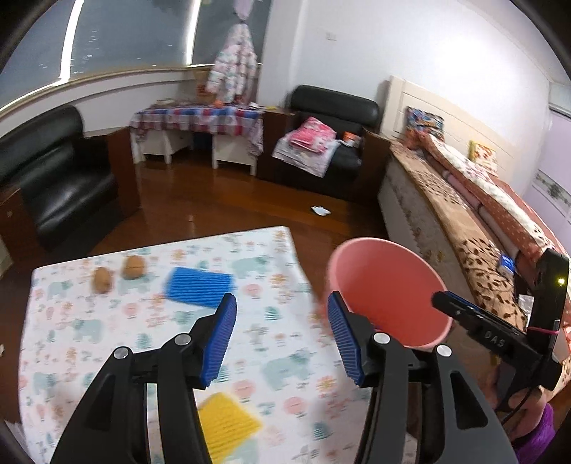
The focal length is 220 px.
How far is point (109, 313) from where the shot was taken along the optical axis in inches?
8.74

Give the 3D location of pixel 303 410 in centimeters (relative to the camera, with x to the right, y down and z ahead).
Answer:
(2.2, 18.0, 18.4)

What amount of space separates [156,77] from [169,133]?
692mm

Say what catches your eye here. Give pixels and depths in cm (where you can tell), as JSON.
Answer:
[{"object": "blue foam net", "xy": [200, 286]}, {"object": "white scrap", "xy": [320, 211], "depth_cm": 141.4}, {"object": "patterned tablecloth", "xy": [107, 328], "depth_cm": 20.5}, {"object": "bed", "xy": [464, 214], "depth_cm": 62.2}, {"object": "black armchair", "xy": [61, 186]}]

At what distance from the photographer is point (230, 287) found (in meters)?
0.285

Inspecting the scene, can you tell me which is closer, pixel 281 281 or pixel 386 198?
pixel 281 281

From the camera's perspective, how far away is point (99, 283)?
8.99 inches

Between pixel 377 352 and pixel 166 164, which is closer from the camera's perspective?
pixel 377 352

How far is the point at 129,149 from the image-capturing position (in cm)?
91.1

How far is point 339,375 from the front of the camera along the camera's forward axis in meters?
0.217

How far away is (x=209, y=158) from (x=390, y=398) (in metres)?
2.168

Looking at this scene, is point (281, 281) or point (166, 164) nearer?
point (281, 281)

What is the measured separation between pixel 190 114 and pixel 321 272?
59.91 inches

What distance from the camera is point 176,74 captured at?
5.452ft

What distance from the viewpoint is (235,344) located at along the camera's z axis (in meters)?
0.238

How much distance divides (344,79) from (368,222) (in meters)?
1.383

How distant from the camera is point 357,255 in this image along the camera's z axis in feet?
1.243

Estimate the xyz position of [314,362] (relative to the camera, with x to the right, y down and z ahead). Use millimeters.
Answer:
(37, 142, 231)
